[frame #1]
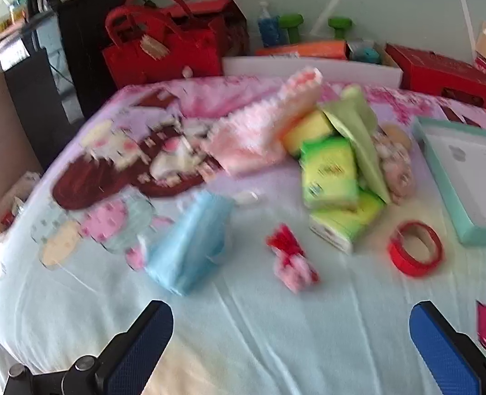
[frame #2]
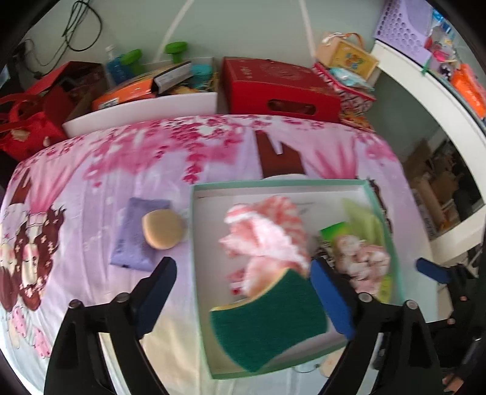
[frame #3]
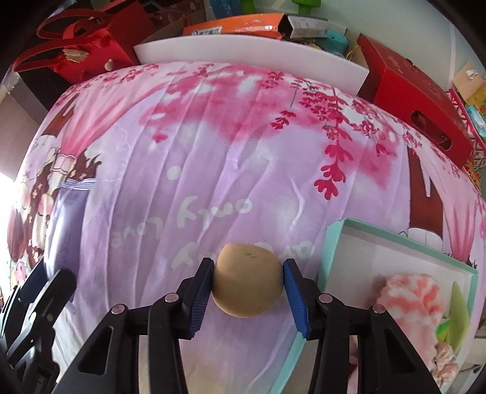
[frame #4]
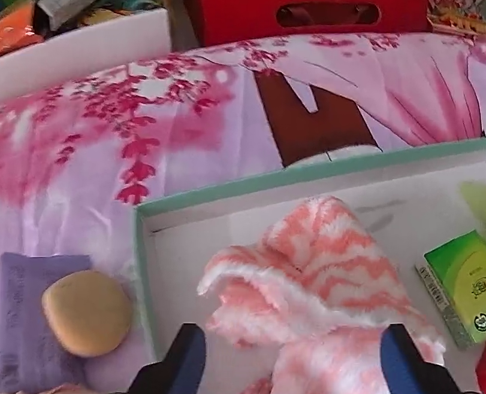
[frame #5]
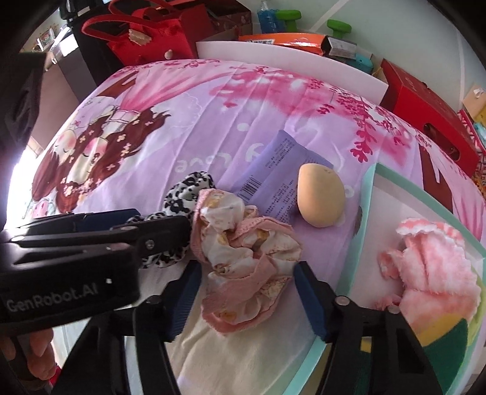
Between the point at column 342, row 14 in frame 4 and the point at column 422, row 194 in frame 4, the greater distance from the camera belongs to the point at column 342, row 14 in frame 4.
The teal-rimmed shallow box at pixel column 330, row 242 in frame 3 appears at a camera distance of 11.8 centimetres.
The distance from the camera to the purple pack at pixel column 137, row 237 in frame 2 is 19.3 centimetres.
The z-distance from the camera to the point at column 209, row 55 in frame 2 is 46.6 centimetres.
